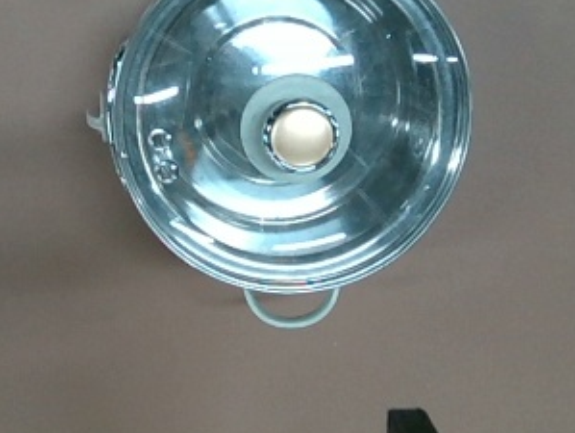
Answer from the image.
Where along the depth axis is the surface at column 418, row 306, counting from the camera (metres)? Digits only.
0.686
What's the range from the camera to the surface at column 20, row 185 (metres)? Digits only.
0.617
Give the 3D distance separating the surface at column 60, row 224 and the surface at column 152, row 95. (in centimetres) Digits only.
17.7
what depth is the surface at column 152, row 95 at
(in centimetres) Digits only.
51.7
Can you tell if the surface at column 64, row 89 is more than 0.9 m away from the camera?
no
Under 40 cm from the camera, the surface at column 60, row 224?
no
